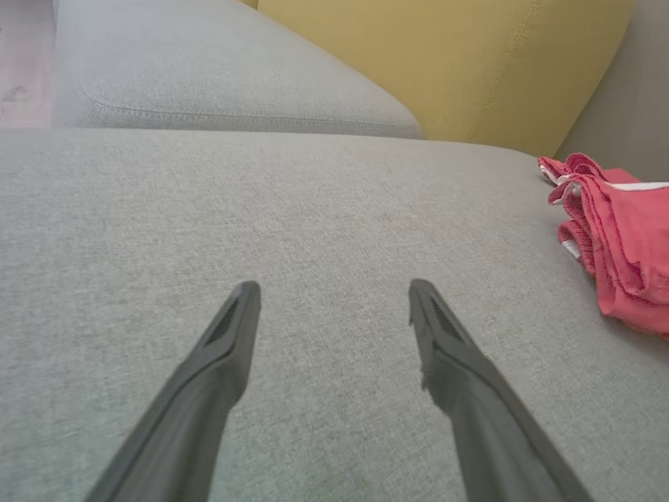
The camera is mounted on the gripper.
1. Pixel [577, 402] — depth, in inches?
7.0 in.
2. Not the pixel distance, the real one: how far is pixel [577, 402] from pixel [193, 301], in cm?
18.5 cm.
